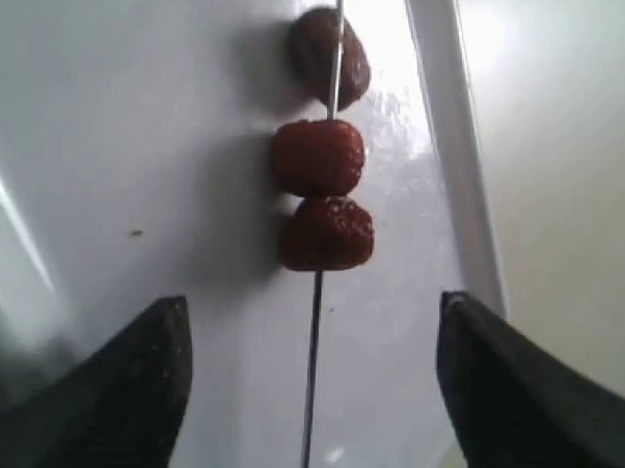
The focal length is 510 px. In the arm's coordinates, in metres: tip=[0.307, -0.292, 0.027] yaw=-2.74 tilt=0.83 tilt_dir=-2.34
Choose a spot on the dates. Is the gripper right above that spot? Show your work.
Dates: at (319, 156)
Where the gripper would land: (211, 297)
Error right in the image ≈ 0.022 m
Error up in the image ≈ 0.041 m
Image right, in the arm's axes = (cos(yaw), sin(yaw)) = (cos(-2.74), sin(-2.74)) = (-0.920, -0.391)
Image up, in the arm's axes = (-sin(yaw), cos(yaw)) = (0.391, -0.920)
Move = error right × image right + error up × image up = 0.022 × (-0.920, -0.391) + 0.041 × (0.391, -0.920) = (-0.004, -0.046) m
New position = tip + move = (0.307, -0.292) + (-0.004, -0.046) = (0.303, -0.338) m
Length of the move = √((-0.004)² + (-0.046)²) = 0.046 m
Lined up (within 0.02 m)? 0.046 ≥ 0.02, so no
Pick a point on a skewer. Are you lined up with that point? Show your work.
Skewer: at (313, 385)
Where the gripper would land: (211, 297)
Error right in the image ≈ 0.038 m
Error up in the image ≈ -0.038 m
Image right, in the arm's axes = (cos(yaw), sin(yaw)) = (cos(-2.74), sin(-2.74)) = (-0.920, -0.391)
Image up, in the arm's axes = (-sin(yaw), cos(yaw)) = (0.391, -0.920)
Move = error right × image right + error up × image up = 0.038 × (-0.920, -0.391) + (-0.038) × (0.391, -0.920) = (-0.050, 0.020) m
New position = tip + move = (0.307, -0.292) + (-0.050, 0.020) = (0.257, -0.272) m
Length of the move = √((-0.050)² + 0.020²) = 0.054 m
Lined up (within 0.02 m)? 0.054 ≥ 0.02, so no
